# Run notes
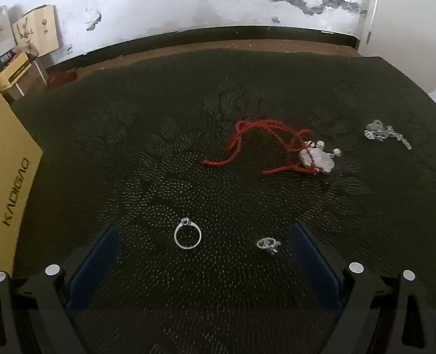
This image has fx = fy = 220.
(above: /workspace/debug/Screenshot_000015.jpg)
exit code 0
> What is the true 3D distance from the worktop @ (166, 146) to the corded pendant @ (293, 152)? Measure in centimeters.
approximately 11.4cm
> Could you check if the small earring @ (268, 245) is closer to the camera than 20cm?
yes
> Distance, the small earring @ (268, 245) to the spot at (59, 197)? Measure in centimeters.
approximately 18.5cm
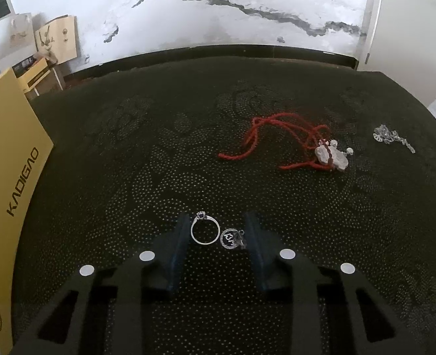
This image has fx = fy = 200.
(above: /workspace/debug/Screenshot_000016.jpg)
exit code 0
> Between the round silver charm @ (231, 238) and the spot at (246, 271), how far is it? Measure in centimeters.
approximately 2.4cm
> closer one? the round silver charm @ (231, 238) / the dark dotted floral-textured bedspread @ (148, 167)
the round silver charm
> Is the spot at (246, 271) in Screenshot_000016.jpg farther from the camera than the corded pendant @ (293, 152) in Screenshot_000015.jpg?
no
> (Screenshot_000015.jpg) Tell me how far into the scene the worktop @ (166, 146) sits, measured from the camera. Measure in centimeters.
approximately 18.9cm
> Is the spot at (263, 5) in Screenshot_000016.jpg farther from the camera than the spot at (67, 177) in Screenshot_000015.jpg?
yes
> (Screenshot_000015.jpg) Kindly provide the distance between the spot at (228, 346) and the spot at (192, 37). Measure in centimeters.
approximately 153.7cm
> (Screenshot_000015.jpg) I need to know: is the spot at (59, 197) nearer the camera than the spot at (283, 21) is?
yes
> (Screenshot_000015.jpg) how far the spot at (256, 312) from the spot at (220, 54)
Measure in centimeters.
approximately 31.7cm
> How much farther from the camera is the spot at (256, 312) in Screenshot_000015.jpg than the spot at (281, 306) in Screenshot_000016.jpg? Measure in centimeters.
2.0cm
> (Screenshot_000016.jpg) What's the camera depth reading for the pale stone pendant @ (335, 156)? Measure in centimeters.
approximately 15.6cm
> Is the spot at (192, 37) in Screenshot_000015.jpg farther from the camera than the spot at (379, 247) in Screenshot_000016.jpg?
yes
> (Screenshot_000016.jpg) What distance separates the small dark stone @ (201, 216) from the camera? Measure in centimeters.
approximately 13.3cm
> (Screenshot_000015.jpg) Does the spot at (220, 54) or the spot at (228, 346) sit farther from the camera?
the spot at (220, 54)
